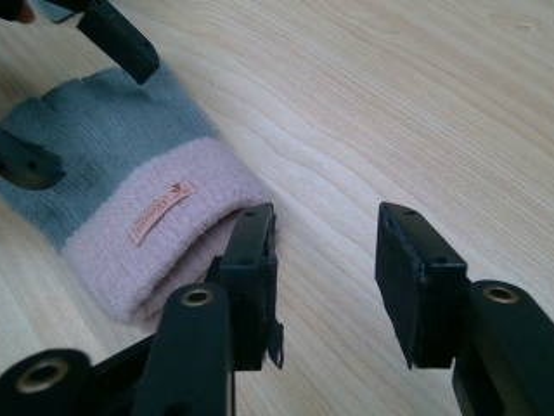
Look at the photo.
the spot at (180, 207) camera range: 151 mm.
the spot at (473, 233) camera range: 182 mm.
the spot at (127, 188) camera range: 165 mm.
the spot at (336, 21) camera range: 262 mm.
the spot at (239, 110) camera range: 229 mm.
the spot at (243, 252) camera range: 78 mm.
3D distance between the spot at (127, 188) and the spot at (243, 252): 106 mm.
the spot at (549, 179) distance from viewpoint: 193 mm.
